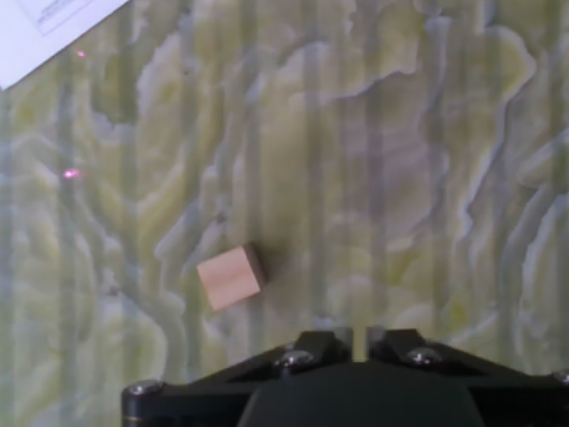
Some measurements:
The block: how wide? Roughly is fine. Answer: 0.03 meters
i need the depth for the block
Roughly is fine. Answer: 0.40 meters
